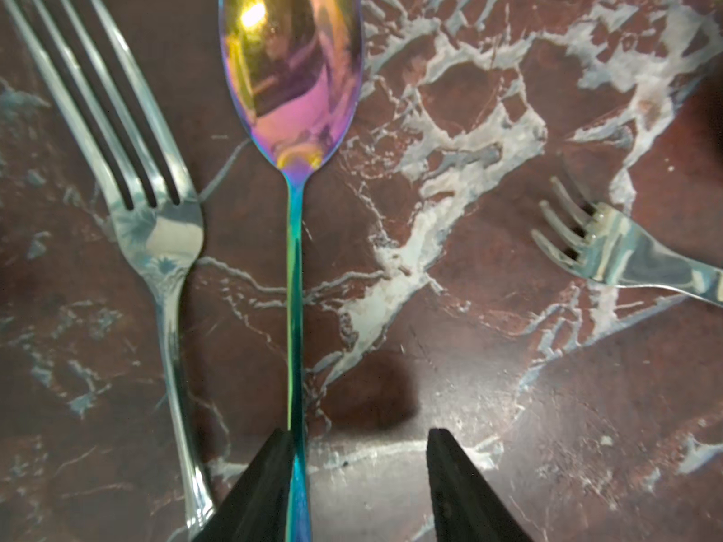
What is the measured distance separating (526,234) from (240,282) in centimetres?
9.9

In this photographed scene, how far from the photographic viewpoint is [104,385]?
3.94 inches

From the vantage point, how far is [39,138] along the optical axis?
92mm

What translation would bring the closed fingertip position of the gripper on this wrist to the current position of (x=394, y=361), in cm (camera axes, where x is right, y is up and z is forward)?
(1.2, 2.0, 1.2)

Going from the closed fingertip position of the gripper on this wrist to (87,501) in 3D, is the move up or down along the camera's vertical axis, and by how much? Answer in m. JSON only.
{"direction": "down", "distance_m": 0.024}

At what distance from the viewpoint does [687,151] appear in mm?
108

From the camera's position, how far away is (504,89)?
10.1 cm

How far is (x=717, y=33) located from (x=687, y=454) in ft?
0.476

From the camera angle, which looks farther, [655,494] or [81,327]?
[655,494]

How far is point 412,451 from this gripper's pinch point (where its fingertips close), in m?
0.027

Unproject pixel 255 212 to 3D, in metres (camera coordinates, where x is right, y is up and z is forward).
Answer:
(-0.035, 0.018, 0.099)

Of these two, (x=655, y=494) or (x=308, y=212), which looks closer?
(x=308, y=212)

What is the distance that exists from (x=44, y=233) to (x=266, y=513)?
103 mm

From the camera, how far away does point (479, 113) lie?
10.1cm

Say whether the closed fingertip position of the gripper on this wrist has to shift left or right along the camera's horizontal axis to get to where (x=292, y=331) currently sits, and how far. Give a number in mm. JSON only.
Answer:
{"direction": "left", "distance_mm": 23}

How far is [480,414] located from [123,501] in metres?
0.128

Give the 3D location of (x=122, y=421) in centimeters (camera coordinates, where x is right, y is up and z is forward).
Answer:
(-8.0, -4.7, 10.2)

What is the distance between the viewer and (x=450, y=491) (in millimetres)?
75

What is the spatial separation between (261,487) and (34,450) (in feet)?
0.300

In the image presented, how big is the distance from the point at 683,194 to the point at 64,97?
208 mm

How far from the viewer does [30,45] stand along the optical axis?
3.52 inches

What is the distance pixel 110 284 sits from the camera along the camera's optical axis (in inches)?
3.83

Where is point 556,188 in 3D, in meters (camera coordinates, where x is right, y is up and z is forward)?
(0.068, 0.027, 0.106)

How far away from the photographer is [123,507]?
0.104m

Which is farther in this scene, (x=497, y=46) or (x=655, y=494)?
(x=655, y=494)
